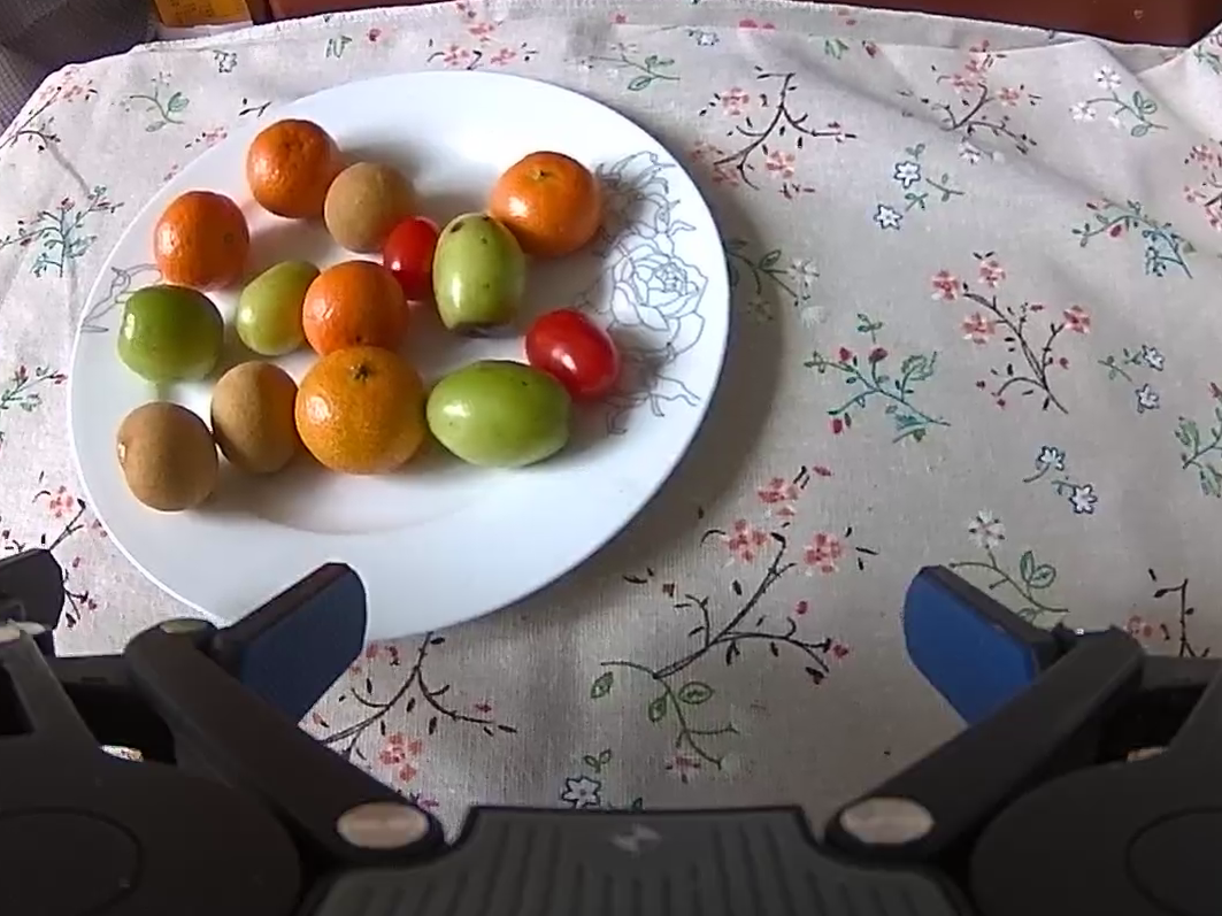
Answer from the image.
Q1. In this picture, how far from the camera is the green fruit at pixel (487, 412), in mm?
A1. The depth is 207 millimeters.

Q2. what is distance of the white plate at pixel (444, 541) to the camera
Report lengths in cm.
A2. It's roughly 20.9 centimeters from the lens.

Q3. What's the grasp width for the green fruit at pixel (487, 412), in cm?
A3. About 2.6 centimeters, judging by the image.

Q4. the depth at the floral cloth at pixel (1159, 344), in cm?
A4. 25.2 centimeters, roughly.

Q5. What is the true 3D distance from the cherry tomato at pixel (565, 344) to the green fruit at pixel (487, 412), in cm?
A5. They're about 2.9 centimeters apart.

